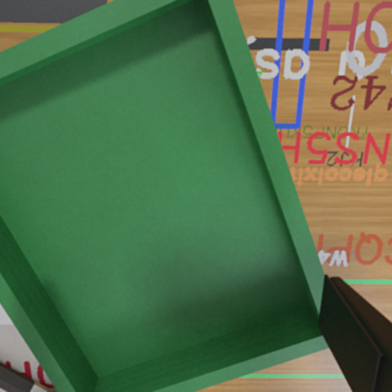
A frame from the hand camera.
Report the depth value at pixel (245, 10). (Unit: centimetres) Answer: 11.2
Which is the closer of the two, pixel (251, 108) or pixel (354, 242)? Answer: pixel (251, 108)
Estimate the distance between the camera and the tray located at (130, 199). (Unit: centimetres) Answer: 12.6
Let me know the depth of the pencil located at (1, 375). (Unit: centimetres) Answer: 14.4
